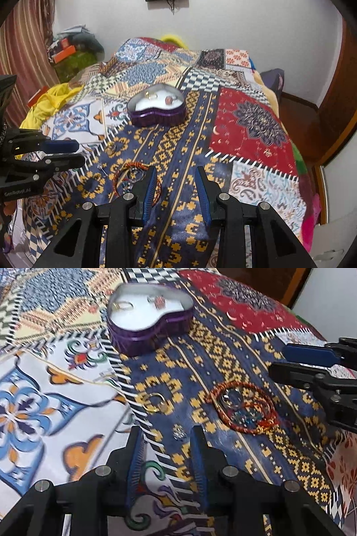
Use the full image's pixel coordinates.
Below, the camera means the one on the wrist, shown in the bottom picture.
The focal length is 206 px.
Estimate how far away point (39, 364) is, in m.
0.17
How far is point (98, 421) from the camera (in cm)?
13.7
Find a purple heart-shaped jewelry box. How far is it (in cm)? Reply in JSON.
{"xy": [149, 322], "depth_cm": 20.8}
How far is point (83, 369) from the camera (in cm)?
18.8
